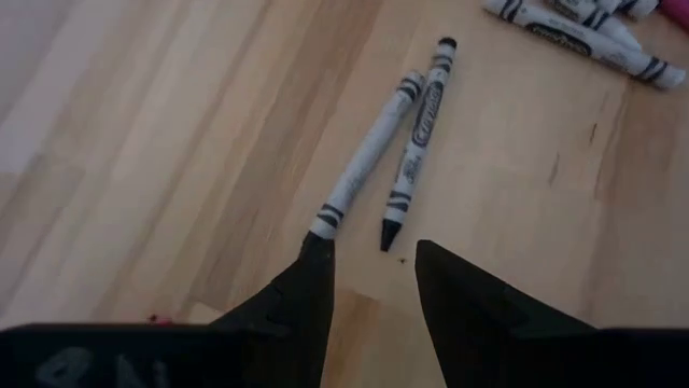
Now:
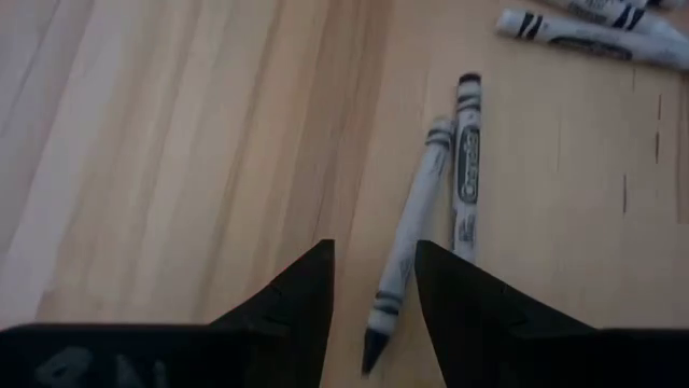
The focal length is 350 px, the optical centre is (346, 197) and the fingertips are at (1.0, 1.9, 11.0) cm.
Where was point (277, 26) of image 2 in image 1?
out of view
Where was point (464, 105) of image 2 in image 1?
[437, 63]
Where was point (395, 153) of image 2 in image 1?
[368, 93]
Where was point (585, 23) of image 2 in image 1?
[559, 15]
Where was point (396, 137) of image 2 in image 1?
[373, 80]
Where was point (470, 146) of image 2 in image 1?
[432, 99]
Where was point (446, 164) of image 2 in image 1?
[409, 111]
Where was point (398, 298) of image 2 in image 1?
[340, 211]
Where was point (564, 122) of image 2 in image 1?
[519, 97]
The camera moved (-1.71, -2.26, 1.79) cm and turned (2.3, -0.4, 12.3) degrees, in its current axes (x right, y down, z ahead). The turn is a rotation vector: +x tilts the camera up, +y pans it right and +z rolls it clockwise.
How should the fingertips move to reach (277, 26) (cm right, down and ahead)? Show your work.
In image 1: out of view, so can't triangulate
Depth by eye ≈ 15.2 cm
Right of the camera = (x - centre x) × depth / focal length = (277 - 346) × 15.2 / 350 = -3.0 cm
Down from the camera = (y - centre y) × depth / focal length = (26 - 197) × 15.2 / 350 = -7.4 cm
Offset = (right, down, depth) - fingertips = (-3.0, -7.4, 15.2) - (1.0, 1.9, 11.0) = (-4.0, -9.3, 4.2) cm
Would the fingertips close on that exact spot? no
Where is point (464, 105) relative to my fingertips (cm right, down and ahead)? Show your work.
In image 1: (437, 63)
Lens distortion: small
Without the rotation = (437, 63) rotated by (-2.3, 0.4, -12.3) degrees = (409, 62)
Shift in x = 409 - 464 = -55 px
Pixels from centre = 409 - 346 = 63 px
Depth = (focal length × move right - pixels from centre × move ahead) / shift = (350 × (-1.71) - 63 × 1.79) / (-55) = (-598.5 - 112.77) / (-55) = -711.27 / (-55) = 12.9 cm
Right of the camera = (x - centre x) × depth / focal length = (464 - 346) × 12.9 / 350 = 4.3 cm
Down from the camera = (y - centre y) × depth / focal length = (105 - 197) × 12.9 / 350 = -3.4 cm
Offset = (right, down, depth) - fingertips = (4.3, -3.4, 12.9) - (1.0, 1.9, 11.0) = (3.3, -5.3, 1.9) cm
Would the fingertips close on that exact spot? no
